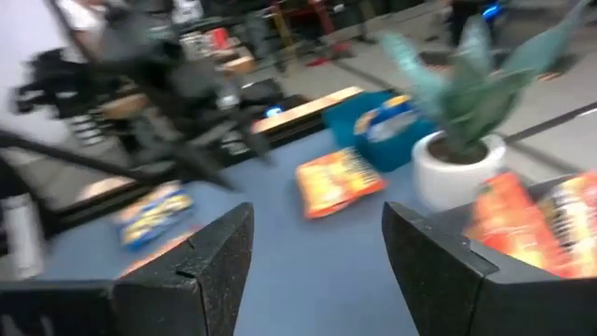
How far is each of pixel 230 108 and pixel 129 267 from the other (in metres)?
0.309

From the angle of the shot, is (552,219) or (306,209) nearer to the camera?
(552,219)

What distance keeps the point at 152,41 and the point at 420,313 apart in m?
0.340

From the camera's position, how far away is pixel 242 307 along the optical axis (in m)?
0.363

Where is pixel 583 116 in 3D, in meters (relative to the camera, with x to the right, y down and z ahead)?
(1.697, -0.304, 1.795)

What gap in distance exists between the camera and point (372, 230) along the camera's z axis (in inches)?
16.20

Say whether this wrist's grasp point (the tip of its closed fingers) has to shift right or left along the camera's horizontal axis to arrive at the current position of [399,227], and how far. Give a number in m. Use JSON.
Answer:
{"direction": "right", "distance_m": 0.020}

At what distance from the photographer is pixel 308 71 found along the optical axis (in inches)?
151.97

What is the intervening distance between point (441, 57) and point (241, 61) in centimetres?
238.6

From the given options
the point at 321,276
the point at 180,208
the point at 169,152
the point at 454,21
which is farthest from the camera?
the point at 454,21

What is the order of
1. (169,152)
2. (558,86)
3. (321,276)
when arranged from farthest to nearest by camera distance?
(558,86) > (321,276) > (169,152)

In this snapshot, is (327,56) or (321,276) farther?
(327,56)

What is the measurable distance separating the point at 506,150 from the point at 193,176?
74.74 inches

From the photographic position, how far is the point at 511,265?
0.063 metres

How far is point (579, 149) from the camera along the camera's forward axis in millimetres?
1583

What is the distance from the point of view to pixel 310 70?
12.714 ft

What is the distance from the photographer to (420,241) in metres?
0.080

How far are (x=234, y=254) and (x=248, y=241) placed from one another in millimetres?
15

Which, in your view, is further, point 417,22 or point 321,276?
point 417,22

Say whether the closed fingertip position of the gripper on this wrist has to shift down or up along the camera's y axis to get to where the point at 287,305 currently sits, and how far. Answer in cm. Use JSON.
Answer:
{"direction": "down", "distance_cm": 14.0}

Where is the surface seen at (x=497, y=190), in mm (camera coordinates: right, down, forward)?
(168, 20, 254)

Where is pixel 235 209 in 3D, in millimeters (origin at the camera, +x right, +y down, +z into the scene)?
(-20, 14, 99)

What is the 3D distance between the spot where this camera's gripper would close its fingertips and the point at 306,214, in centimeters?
36.7

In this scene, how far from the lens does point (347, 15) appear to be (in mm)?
4182

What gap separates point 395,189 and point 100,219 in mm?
577

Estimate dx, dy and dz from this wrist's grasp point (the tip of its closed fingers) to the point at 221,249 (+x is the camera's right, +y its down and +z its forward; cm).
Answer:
(-2.9, 0.1, -3.7)

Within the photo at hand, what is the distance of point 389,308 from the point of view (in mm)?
318
